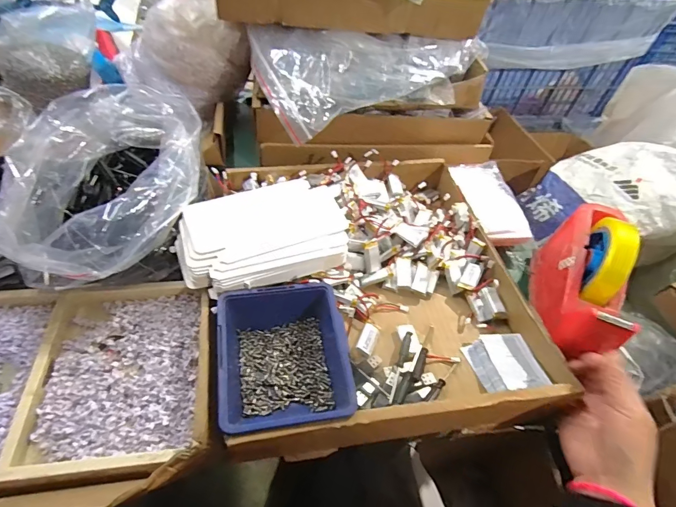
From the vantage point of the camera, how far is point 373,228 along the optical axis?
509 mm

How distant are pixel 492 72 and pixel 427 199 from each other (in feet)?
3.257

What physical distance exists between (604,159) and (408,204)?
35.28 inches

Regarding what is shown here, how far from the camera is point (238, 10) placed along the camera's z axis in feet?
1.748

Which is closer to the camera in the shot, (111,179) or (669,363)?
(111,179)

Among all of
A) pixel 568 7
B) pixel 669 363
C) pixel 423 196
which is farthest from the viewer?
pixel 568 7

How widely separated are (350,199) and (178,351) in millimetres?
279

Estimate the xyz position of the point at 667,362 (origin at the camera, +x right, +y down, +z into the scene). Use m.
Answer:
(0.762, 0.255, 0.936)

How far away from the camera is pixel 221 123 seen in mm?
613

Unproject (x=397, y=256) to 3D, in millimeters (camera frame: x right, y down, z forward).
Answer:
(76, 4, 505)

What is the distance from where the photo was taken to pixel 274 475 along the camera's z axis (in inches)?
39.34

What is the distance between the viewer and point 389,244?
50.8cm

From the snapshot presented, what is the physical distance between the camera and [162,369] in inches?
15.20

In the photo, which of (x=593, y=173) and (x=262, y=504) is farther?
(x=593, y=173)

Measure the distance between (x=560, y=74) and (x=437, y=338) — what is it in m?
1.359

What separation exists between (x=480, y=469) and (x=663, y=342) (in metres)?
0.545

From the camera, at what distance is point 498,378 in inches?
16.50

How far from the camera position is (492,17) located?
1181 mm

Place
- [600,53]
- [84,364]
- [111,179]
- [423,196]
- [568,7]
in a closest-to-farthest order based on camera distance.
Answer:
[84,364], [111,179], [423,196], [568,7], [600,53]

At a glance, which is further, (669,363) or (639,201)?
(639,201)

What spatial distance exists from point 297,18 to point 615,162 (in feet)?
3.335

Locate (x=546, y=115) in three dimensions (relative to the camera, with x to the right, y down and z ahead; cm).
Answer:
(80.4, -53.7, 153.6)

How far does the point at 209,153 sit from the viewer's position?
57.3cm
